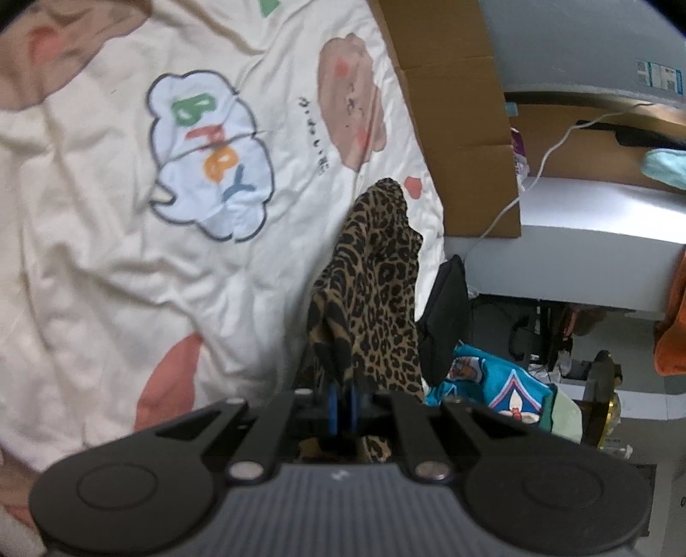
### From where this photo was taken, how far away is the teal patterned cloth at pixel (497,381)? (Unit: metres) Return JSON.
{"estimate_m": 0.697}

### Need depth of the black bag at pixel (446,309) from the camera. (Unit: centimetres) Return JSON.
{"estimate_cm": 70.7}

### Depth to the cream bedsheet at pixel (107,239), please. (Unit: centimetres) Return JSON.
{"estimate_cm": 16.2}

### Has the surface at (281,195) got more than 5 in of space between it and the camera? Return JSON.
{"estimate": true}

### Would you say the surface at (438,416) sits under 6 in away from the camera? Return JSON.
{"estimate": true}

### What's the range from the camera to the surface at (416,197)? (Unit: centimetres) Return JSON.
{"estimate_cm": 61.2}

